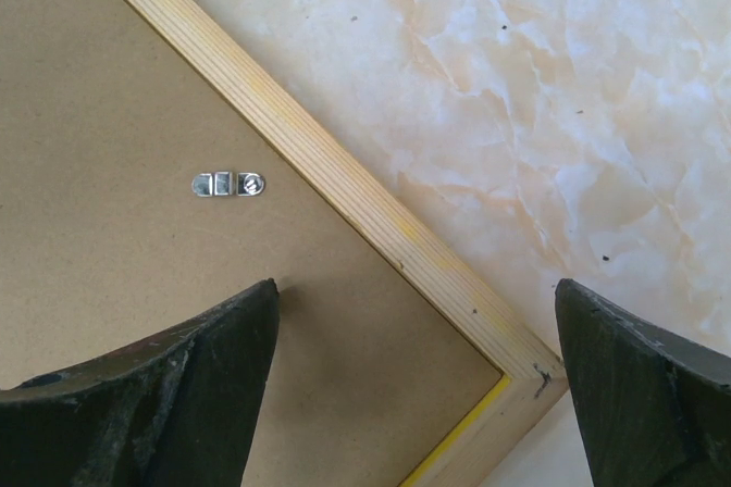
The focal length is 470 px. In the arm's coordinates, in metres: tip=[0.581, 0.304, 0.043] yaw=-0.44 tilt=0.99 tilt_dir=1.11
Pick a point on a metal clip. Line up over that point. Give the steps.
Metal clip: at (213, 185)
Where the gripper would land: (417, 294)
Offset right in the image: about -0.069 m
Offset up in the image: about 0.036 m
Image right, in the arm's axes = (cos(yaw), sin(yaw)) = (cos(-0.44), sin(-0.44)) = (0.905, -0.426)
Image up, in the arm's axes = (-sin(yaw), cos(yaw)) = (0.426, 0.905)
Move = offset right * image right + offset up * image up = -0.069 * (0.905, -0.426) + 0.036 * (0.426, 0.905) = (-0.047, 0.062) m
Target = tip + move = (0.581, 0.304) + (-0.047, 0.062) = (0.534, 0.366) m
Length of the move = sqrt((-0.047)^2 + 0.062^2) = 0.078 m
Lined up already (within 0.02 m)? 0.078 >= 0.02, so no
